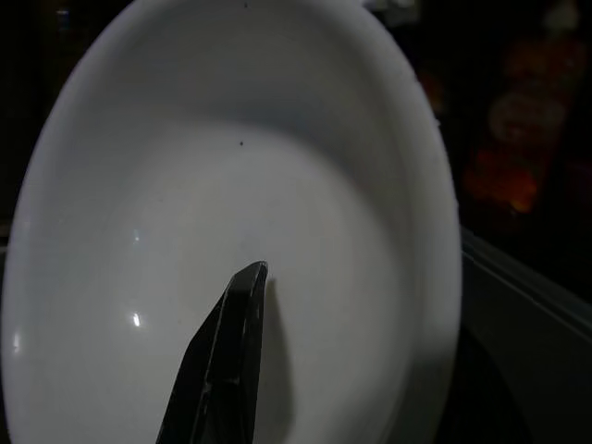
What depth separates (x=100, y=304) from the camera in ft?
0.456

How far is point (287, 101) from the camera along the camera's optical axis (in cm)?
11.8

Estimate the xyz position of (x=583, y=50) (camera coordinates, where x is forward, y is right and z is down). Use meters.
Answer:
(0.426, 0.328, -0.187)

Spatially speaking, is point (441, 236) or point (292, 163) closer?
point (441, 236)

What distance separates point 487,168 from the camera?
1.622 feet

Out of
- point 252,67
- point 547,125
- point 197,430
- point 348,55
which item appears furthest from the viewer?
point 547,125

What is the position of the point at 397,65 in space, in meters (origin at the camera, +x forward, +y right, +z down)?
(0.071, 0.020, -0.029)

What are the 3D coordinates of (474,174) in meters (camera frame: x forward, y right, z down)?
(0.510, 0.245, -0.056)

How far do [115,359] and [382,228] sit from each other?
105 millimetres

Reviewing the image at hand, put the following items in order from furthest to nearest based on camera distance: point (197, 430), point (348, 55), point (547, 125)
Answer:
point (547, 125) > point (348, 55) > point (197, 430)

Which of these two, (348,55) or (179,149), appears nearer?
(348,55)

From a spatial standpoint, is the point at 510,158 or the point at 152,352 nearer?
the point at 152,352

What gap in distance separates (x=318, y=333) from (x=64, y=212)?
0.326 feet

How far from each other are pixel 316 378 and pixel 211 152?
8.6 centimetres

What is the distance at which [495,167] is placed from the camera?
0.489 meters

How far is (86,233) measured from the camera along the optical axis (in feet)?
0.457

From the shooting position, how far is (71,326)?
133 millimetres

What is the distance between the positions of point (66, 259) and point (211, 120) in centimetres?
7.3

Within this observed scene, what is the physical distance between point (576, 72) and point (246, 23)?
0.483 meters

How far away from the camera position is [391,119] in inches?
2.85

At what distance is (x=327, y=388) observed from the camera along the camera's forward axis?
10.1cm

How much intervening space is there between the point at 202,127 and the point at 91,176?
0.144 feet

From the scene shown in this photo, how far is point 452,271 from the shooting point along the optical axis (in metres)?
0.065
